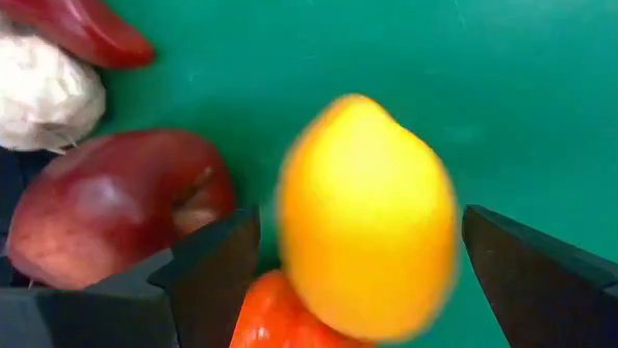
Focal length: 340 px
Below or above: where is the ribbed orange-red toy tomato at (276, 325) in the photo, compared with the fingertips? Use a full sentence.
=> In the photo, the ribbed orange-red toy tomato at (276, 325) is below the fingertips.
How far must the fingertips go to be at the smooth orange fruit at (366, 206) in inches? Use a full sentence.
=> The smooth orange fruit at (366, 206) sits 0.4in from the gripper's fingertips.
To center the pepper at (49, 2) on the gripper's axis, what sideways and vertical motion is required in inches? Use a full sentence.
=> Before approaching the pepper at (49, 2), the arm must first move 4.6in to the left and 2.7in up.
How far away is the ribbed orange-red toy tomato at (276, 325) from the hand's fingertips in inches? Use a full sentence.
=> The ribbed orange-red toy tomato at (276, 325) is located 2.1in from the end effector's fingertips.
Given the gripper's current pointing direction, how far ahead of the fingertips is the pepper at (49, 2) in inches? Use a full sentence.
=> Only counting the approach direction, the pepper at (49, 2) is forward of the fingertip plane by 1.6in.
